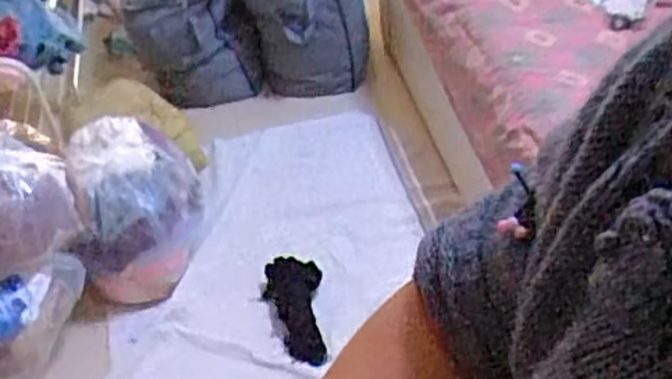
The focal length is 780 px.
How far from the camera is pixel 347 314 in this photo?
174.9cm

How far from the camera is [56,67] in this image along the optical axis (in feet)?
6.814

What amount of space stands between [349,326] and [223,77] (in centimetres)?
95.6

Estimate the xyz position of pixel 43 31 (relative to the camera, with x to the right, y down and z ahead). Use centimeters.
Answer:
(-79.8, -43.1, 215.8)

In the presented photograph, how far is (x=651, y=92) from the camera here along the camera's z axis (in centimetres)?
25.5

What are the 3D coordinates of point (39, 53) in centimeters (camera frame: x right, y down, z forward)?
(-76.9, -35.2, 204.8)

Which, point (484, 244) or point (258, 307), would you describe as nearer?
point (484, 244)

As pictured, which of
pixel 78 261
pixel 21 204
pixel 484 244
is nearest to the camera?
pixel 484 244

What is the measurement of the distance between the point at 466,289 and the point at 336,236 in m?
1.541

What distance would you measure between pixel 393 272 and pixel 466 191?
1.150 ft

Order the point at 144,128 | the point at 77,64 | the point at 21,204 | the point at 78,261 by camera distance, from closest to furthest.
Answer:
1. the point at 21,204
2. the point at 78,261
3. the point at 144,128
4. the point at 77,64

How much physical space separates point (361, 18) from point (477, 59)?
85.4cm

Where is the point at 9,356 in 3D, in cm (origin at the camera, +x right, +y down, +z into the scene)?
(-64.6, 32.9, 155.6)

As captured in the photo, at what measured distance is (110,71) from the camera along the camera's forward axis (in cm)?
227.2

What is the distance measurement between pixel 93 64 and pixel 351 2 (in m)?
0.778

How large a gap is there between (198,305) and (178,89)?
85.8 centimetres

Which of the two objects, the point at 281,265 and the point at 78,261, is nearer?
the point at 78,261

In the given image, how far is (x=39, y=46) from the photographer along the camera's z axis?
6.772ft

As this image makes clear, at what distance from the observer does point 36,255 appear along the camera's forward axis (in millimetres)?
1565

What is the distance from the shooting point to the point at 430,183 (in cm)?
206.4

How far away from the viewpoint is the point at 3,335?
1556 mm

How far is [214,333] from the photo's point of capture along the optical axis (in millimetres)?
1683

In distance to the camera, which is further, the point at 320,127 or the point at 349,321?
the point at 320,127
